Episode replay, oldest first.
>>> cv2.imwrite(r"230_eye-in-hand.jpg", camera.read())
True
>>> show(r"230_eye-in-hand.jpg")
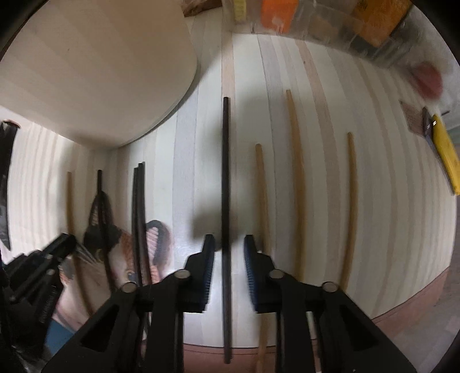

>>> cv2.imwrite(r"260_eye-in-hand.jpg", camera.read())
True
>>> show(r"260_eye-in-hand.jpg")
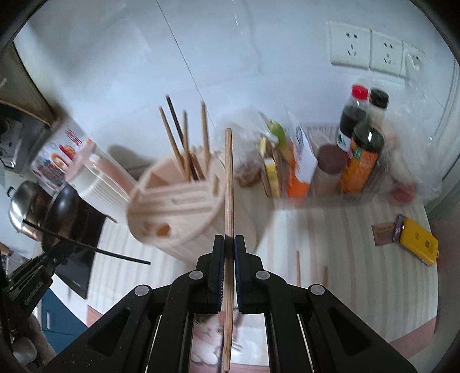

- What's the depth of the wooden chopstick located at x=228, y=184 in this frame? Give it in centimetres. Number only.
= 14
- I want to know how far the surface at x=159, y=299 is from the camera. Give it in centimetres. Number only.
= 7
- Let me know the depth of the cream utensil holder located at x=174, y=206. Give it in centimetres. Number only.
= 19
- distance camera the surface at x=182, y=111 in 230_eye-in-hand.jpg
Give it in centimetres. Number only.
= 14
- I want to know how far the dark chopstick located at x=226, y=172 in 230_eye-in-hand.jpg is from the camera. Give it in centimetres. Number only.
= 14
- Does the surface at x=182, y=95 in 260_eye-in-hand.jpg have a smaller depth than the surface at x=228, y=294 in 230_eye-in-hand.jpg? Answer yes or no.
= no
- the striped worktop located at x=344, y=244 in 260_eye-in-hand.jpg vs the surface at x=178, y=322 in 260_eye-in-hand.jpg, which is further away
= striped worktop located at x=344, y=244 in 260_eye-in-hand.jpg
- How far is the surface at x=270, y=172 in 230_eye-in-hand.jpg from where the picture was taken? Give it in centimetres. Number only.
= 14
